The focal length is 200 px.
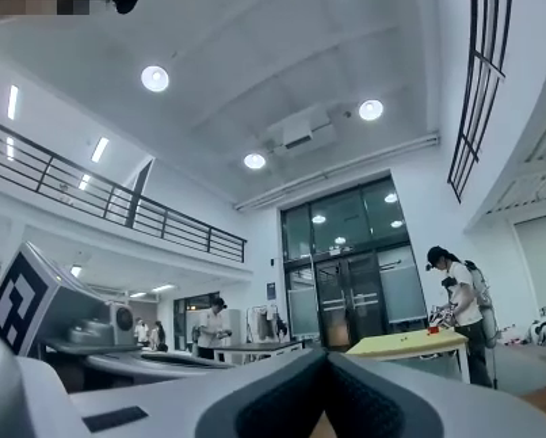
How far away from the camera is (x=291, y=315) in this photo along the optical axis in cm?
483.3

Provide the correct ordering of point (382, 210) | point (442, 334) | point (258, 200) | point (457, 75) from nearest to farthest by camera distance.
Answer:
point (442, 334)
point (457, 75)
point (382, 210)
point (258, 200)

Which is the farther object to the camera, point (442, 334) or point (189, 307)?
point (189, 307)

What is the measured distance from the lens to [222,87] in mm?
3750

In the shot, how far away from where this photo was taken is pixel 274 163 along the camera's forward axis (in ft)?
17.707

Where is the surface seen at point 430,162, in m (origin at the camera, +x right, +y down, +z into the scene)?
(3.512, -1.478, 3.817)

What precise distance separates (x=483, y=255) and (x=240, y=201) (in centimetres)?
636.5

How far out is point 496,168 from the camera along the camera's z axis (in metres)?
1.492

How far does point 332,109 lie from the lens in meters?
3.950

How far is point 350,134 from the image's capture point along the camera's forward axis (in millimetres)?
4414

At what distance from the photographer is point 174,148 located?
4.921m

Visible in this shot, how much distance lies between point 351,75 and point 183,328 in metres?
8.019

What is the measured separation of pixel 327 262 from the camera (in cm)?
475.7

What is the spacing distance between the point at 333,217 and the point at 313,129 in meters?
2.181

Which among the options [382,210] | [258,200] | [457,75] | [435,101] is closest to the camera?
[457,75]

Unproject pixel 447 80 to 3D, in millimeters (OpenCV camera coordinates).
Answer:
(2661, -2492, 2342)

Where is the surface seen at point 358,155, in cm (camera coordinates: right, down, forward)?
(206.7, -167.4, 482.8)

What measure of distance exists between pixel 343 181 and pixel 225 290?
4.573 metres

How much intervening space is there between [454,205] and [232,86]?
16.471 ft

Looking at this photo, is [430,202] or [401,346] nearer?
[401,346]

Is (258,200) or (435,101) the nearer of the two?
(435,101)

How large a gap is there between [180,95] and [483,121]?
5.066 m

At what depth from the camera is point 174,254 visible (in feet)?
14.009
